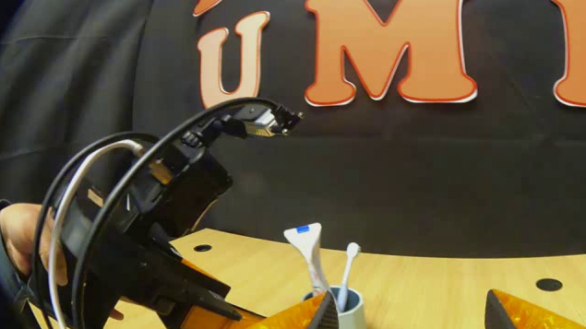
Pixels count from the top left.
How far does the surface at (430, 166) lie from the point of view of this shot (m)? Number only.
0.52
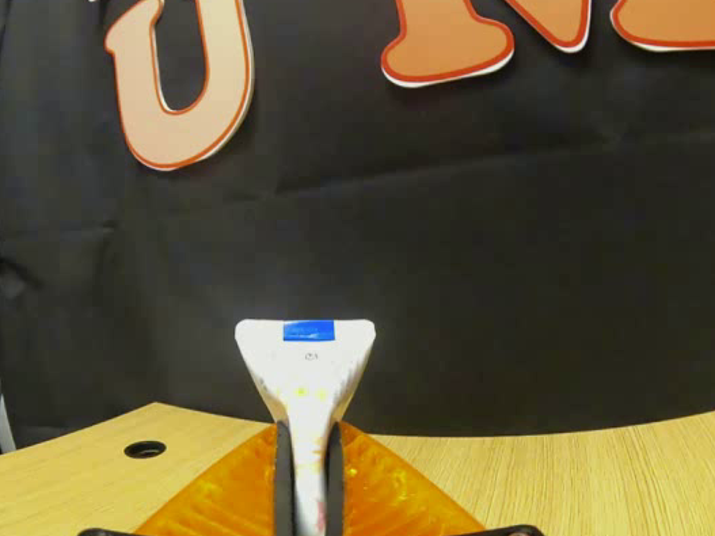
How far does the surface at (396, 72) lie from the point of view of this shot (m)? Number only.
0.34
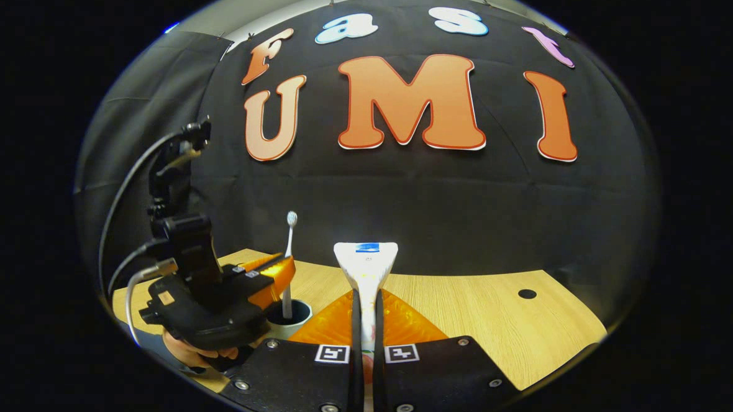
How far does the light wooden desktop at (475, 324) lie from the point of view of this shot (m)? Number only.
0.27
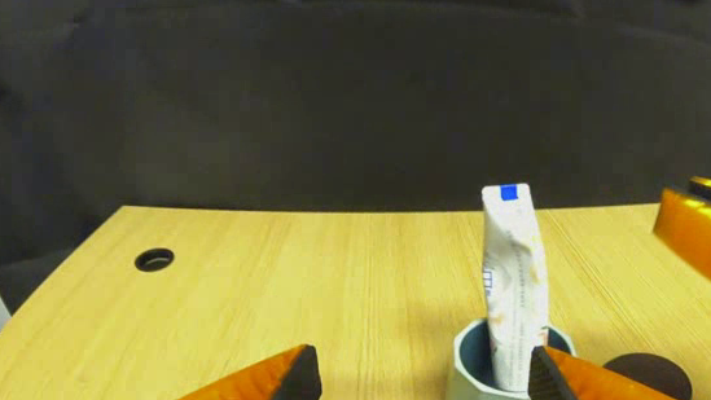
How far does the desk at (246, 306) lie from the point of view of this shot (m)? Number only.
0.44
